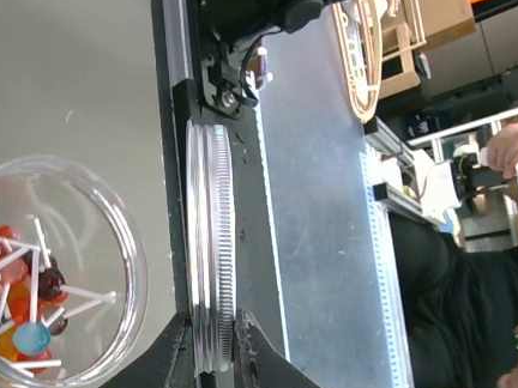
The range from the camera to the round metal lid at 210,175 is 5.1 in.
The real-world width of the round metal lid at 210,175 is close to 0.5 in.
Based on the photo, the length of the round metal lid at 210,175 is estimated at 2.8 in.
